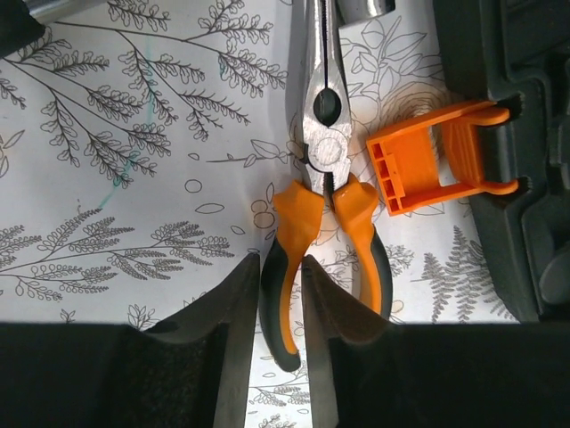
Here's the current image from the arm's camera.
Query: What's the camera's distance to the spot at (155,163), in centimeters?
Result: 12.9 cm.
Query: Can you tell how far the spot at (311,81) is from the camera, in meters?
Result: 0.113 m.
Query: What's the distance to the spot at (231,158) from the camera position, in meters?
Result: 0.134 m.
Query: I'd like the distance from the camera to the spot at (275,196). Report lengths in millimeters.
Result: 132 mm.
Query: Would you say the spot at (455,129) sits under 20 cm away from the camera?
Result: Yes.
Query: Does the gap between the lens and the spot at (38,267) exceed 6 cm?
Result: Yes.
